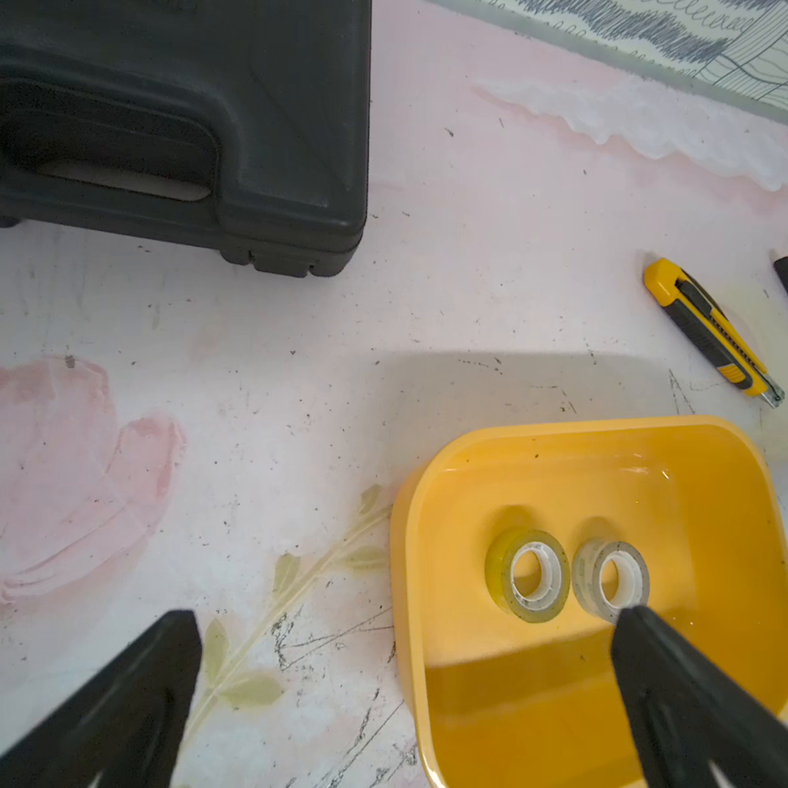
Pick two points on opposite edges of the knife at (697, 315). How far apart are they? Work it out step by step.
Physical size: about 15.6 cm
Edge pixels: (652, 264), (777, 404)
Size in the image = sqrt((777 - 652)^2 + (404 - 264)^2) = 188 px
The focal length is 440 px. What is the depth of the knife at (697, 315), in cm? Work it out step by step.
Distance from the camera = focal length * physical size / size in the image = 440 * 15.6 / 188 = 36.5 cm
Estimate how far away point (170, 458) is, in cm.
22.6
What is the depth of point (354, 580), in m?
0.244
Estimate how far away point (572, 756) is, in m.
0.227
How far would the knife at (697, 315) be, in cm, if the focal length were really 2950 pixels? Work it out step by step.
Distance from the camera = focal length * physical size / size in the image = 2950 * 15.6 / 188 = 244.8 cm
